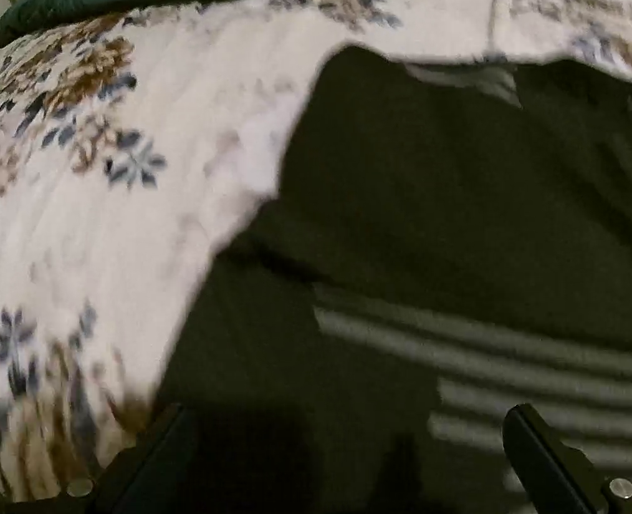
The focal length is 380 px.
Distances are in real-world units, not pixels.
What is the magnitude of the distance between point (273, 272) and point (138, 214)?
11.8 cm

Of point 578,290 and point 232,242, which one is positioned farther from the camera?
point 232,242

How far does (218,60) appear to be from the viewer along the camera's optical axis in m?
0.33

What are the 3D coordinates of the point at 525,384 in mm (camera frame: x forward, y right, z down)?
(152, 97, 58)

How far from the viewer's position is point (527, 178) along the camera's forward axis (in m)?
0.21

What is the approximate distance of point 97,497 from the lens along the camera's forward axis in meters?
0.06

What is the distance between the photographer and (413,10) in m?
0.35

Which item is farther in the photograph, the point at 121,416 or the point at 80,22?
the point at 80,22

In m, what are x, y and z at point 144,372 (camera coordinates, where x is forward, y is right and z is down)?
(0.191, -0.096, 0.061)

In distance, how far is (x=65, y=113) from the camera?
336 mm

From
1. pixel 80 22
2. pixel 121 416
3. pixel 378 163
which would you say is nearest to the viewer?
pixel 121 416

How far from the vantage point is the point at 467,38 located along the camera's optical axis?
317 millimetres

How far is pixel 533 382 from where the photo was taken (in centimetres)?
15.2

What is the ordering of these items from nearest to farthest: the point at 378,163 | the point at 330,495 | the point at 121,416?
the point at 330,495 < the point at 121,416 < the point at 378,163

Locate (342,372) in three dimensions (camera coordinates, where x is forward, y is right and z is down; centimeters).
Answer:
(16.9, 1.2, 5.2)

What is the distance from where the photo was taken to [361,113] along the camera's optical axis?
250 millimetres

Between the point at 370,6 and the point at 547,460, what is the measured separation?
0.44 metres

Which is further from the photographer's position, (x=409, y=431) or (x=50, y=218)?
(x=50, y=218)

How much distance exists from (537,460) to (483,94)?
0.26 meters

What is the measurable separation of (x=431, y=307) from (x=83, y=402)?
0.20m

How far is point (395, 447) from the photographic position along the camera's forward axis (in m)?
0.15

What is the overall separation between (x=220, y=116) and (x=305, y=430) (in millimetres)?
239

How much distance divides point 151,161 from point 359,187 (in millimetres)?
164
